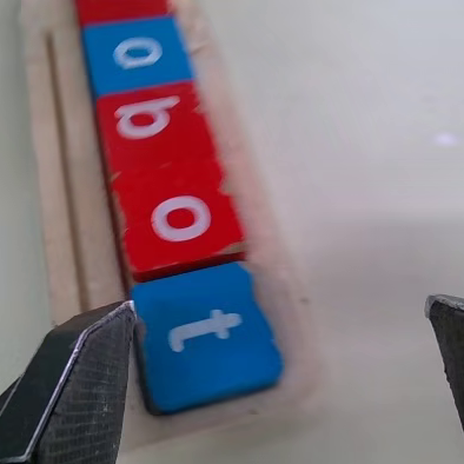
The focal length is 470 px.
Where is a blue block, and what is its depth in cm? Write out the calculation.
Pixel: (209, 348)
Endpoints: (187, 273), (219, 400)
Apparent size = √((219 - 187)² + (400 - 273)²) = 131 px
Actual size ≈ 3.2 cm
Depth = focal length × actual size / apparent size = 470 × 3.2 / 131 = 11.5 cm
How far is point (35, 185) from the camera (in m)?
0.129
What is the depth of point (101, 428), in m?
0.077
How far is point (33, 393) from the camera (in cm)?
6.3
